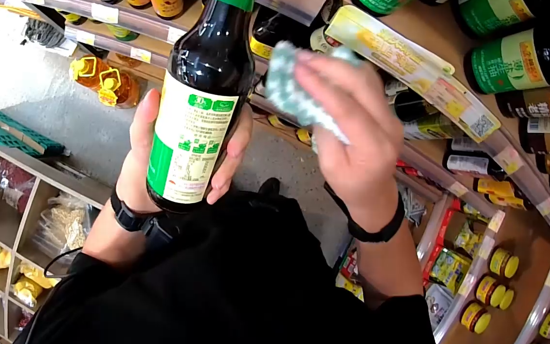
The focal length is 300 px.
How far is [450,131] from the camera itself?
513 millimetres

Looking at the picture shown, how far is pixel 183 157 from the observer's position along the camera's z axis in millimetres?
226

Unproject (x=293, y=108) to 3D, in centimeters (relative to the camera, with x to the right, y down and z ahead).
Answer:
(1.5, -4.8, 22.7)

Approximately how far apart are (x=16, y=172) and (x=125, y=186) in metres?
0.853

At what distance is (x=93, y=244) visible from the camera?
354 millimetres

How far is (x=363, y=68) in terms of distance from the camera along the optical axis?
22.5 cm

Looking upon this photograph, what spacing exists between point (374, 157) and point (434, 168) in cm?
63.1

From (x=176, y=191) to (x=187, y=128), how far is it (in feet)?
0.214

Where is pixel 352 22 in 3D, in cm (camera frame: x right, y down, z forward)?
(9.6, -16.5, 30.4)

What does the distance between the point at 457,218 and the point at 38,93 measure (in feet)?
7.385

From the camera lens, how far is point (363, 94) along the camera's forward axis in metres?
0.219

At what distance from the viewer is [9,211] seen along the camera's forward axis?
2.782ft

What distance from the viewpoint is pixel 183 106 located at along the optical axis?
0.660ft

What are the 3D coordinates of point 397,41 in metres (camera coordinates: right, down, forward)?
(0.152, -0.148, 0.309)

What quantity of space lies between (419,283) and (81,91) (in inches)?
67.04

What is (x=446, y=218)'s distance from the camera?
112.8 centimetres

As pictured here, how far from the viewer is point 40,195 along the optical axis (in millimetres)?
743

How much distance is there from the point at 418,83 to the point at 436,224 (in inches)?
39.63
